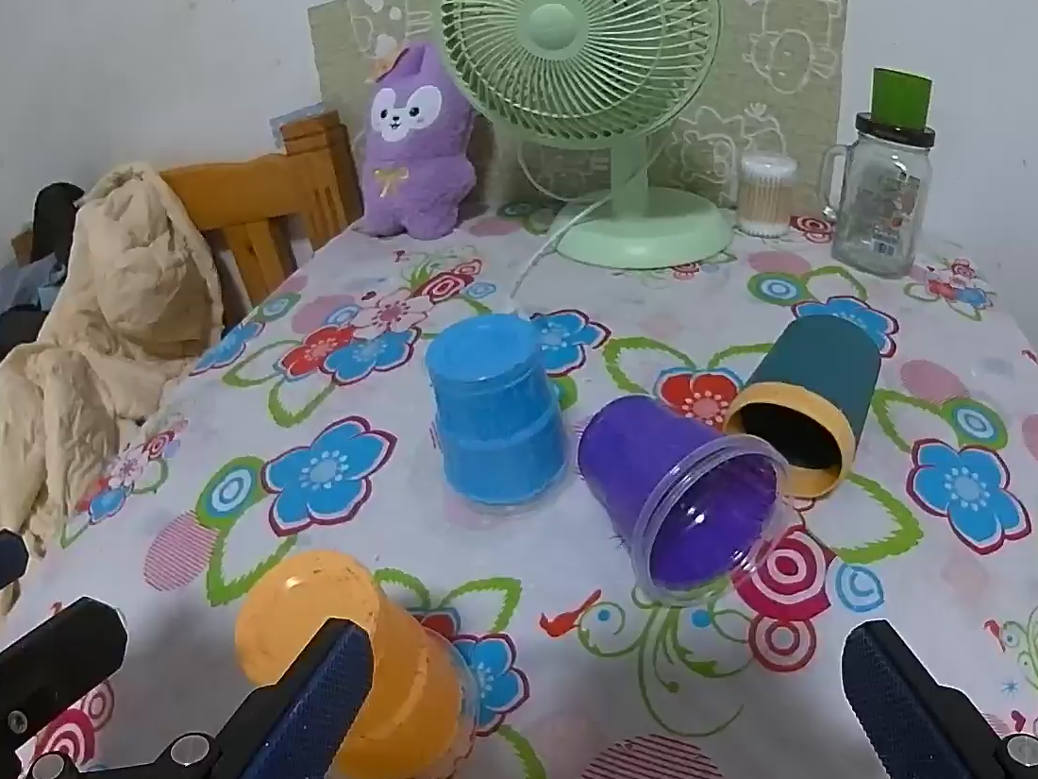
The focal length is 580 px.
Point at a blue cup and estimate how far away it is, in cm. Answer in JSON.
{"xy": [493, 410], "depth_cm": 25.2}
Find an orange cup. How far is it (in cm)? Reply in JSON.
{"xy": [407, 693], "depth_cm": 16.7}
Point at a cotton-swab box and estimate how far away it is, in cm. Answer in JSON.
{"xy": [766, 194], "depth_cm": 49.8}
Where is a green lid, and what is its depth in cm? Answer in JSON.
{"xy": [900, 100], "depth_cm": 36.5}
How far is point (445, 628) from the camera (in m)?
0.243
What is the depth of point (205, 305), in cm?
70.0
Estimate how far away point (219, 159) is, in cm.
61.2
